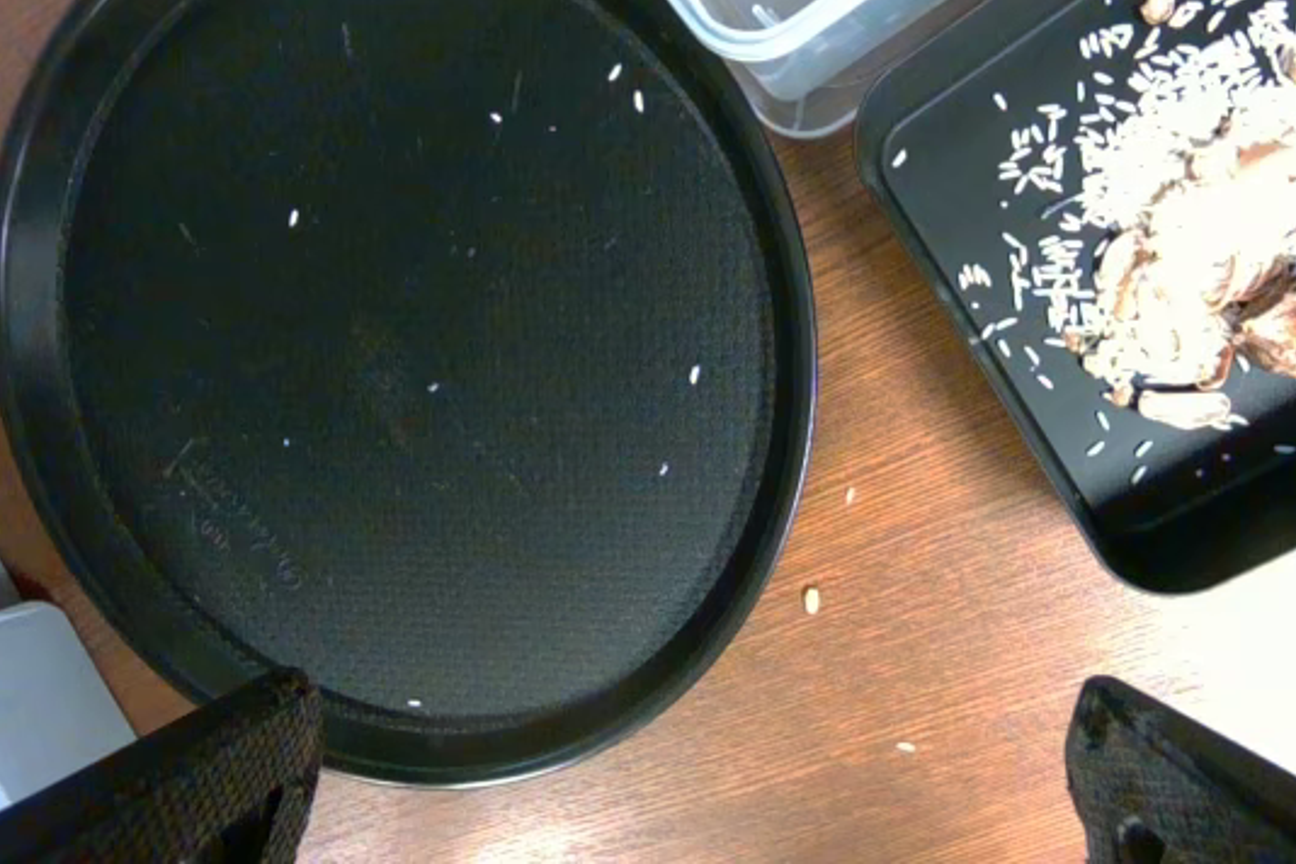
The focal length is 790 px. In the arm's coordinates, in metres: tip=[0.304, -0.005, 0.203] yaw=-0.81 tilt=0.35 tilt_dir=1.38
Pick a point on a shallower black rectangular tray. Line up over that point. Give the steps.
Shallower black rectangular tray: pixel (1195, 503)
Going straight down, the gripper lands at: (803, 446)
Gap right in the picture ~ 0.133 m
Gap up in the picture ~ -0.017 m
Picture right, in the arm's axes = (cos(yaw), sin(yaw)) = (cos(-0.81), sin(-0.81)) = (0.689, -0.724)
Picture up, in the arm's axes = (-sin(yaw), cos(yaw)) = (0.724, 0.689)
Move = gap right * picture right + gap up * picture up = 0.133 * (0.689, -0.724) + (-0.017) * (0.724, 0.689) = (0.079, -0.108) m
New position = tip + move = (0.304, -0.005) + (0.079, -0.108) = (0.383, -0.113) m
Distance to move = sqrt(0.079**2 + (-0.108)**2) = 0.134 m
Lined up already (within 0.02 m)? 0.134 >= 0.02, so no
